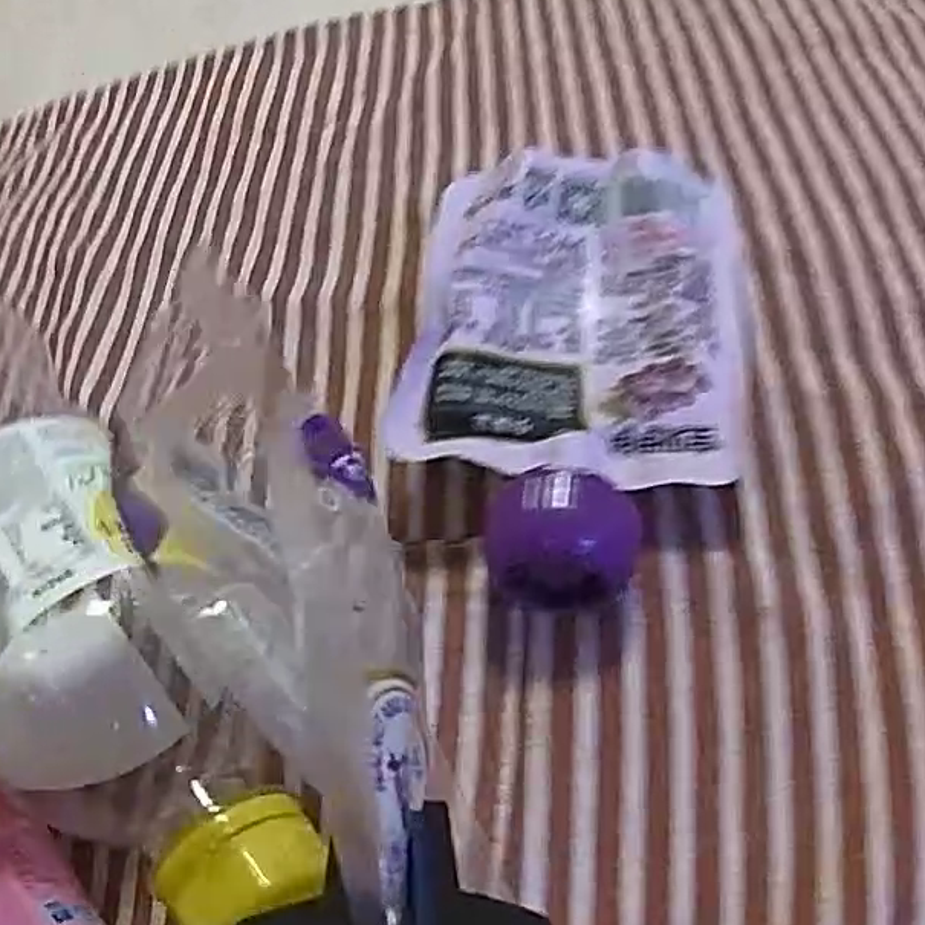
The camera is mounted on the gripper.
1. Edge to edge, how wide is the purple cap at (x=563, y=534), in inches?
Around 1.3 in.
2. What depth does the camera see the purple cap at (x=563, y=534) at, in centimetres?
Around 18.0 cm.
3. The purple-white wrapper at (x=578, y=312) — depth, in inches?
Around 8.1 in.
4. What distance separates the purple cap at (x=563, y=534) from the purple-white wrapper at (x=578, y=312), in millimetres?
Around 59 mm.
